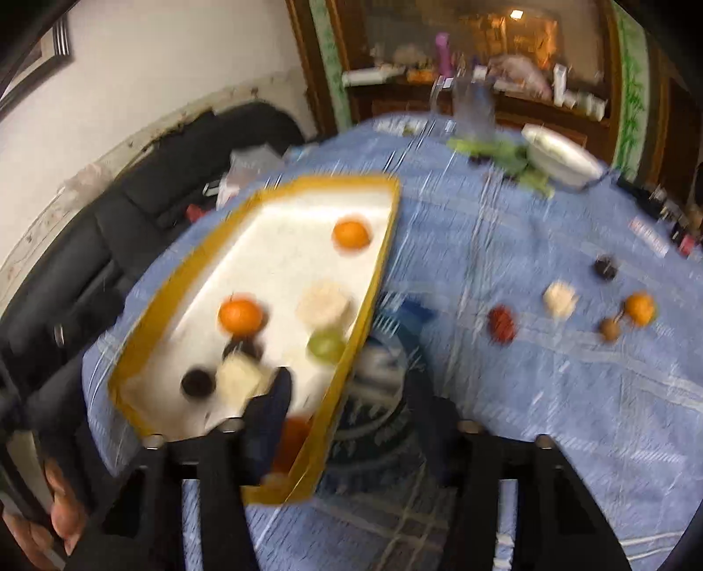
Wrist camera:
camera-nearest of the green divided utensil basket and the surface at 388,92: not in view
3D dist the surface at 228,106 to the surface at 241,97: 100mm
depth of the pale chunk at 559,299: 162mm
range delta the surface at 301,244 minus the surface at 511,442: 203mm
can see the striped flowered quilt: no
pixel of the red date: 502,324
